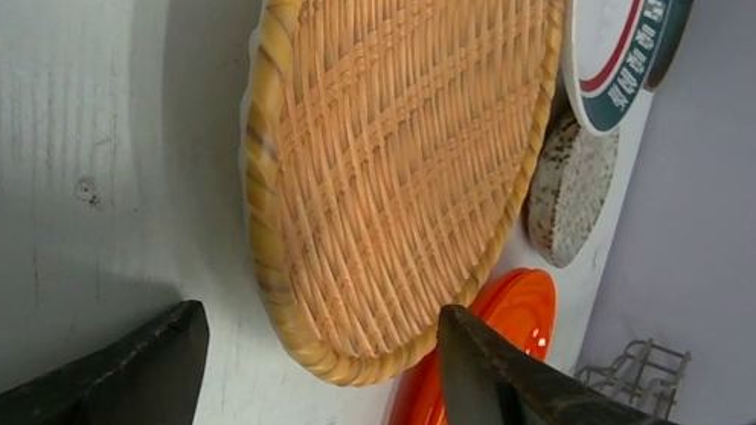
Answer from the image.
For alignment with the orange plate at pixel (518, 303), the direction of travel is right.
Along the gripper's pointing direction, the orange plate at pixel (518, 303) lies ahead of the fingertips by 9.2 centimeters.
